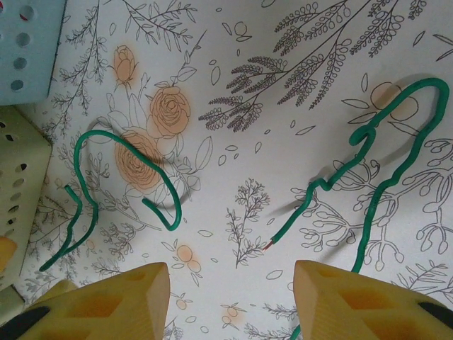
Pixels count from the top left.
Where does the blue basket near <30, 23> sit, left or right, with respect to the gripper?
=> Left.
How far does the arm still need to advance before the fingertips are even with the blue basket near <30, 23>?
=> Around 0.103 meters forward.
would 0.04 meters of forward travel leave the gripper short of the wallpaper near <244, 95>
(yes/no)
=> yes
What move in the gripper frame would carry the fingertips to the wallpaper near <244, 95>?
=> Shift 0.007 meters right, 0.048 meters up and 0.063 meters forward.
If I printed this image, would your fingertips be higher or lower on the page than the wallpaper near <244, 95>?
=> The fingertips are lower in the image.
